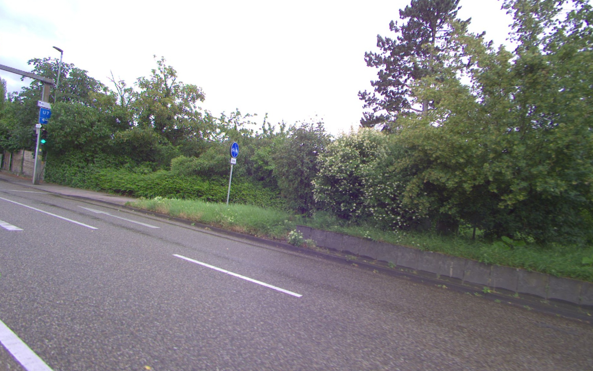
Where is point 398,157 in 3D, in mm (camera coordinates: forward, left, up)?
(8441, -2732, 728)

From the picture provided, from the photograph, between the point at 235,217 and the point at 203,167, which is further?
the point at 203,167

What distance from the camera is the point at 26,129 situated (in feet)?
65.6

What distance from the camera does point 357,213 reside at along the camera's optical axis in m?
9.94

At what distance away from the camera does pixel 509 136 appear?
6409 millimetres

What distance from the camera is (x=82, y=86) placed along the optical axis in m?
22.6

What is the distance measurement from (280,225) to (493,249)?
567cm

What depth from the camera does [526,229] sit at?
737 cm

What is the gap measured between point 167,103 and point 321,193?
572 inches

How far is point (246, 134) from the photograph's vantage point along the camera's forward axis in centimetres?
2160

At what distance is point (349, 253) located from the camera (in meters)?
8.55

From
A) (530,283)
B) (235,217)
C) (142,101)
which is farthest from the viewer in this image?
(142,101)

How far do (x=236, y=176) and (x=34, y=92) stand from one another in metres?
14.9

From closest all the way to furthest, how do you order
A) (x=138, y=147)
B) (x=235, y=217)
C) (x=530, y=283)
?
(x=530, y=283)
(x=235, y=217)
(x=138, y=147)

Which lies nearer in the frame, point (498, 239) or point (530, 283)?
point (530, 283)

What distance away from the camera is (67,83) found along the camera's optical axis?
21001 millimetres

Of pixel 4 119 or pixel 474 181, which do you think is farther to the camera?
pixel 4 119

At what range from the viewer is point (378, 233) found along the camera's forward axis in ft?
27.7

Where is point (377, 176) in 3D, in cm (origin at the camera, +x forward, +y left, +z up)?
(869, -223, 24)

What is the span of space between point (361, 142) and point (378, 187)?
1645 millimetres

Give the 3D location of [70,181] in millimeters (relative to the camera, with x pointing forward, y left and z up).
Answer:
(19673, 14222, 248)

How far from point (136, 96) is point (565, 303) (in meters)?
22.7

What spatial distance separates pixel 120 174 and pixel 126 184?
4.02 feet
